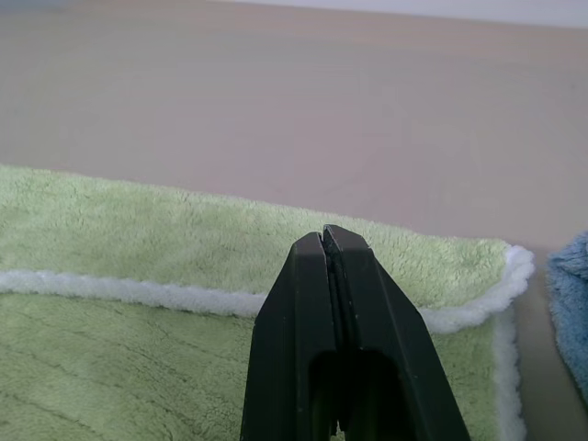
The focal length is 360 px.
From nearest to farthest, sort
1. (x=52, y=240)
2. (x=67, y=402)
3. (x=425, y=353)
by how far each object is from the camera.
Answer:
(x=425, y=353), (x=67, y=402), (x=52, y=240)

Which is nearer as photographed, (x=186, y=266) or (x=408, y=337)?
(x=408, y=337)

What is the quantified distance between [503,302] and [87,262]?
0.489ft

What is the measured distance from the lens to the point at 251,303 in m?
0.120

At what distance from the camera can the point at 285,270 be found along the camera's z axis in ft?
0.251

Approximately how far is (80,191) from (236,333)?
0.360ft

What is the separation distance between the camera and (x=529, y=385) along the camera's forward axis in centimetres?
10.3

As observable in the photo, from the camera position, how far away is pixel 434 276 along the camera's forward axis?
121 mm

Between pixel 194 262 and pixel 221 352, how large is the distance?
0.126ft

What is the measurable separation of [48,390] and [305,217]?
10.6 centimetres

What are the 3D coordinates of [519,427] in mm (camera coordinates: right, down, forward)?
(61, 55, 95)

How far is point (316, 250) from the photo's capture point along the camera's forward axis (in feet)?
0.259

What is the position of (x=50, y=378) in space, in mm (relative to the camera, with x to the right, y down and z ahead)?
(-74, 49, 111)

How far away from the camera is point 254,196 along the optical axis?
0.173 metres

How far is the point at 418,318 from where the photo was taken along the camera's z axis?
6.5cm

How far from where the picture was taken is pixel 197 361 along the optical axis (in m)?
0.110

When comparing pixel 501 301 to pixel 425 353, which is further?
pixel 501 301

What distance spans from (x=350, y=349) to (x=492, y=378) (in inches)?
2.71

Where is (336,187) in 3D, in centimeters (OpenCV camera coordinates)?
(2.3, -1.6, 17.5)

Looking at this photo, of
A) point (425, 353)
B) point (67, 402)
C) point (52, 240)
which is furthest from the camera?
point (52, 240)

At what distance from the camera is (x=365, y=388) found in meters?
0.060

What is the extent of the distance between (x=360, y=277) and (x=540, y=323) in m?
0.086
